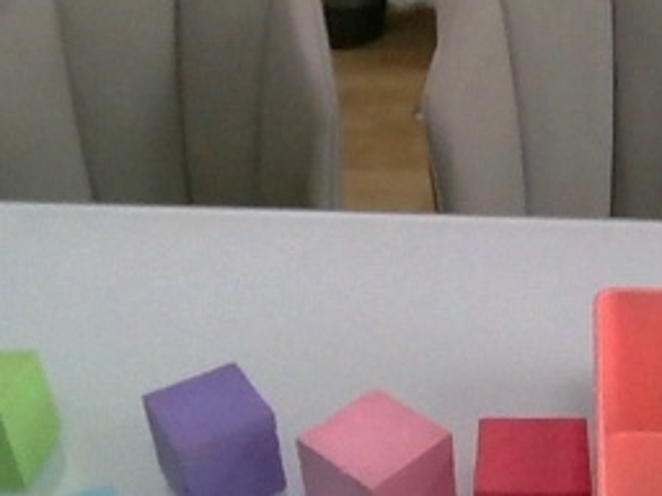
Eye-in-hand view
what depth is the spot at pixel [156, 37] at approx. 123.7 cm
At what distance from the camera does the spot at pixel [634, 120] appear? approx. 106.7 cm
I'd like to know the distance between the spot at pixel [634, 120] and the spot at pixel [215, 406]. approx. 64.8 cm
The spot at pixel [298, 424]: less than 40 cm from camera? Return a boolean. false
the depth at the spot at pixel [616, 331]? approx. 58.8 cm
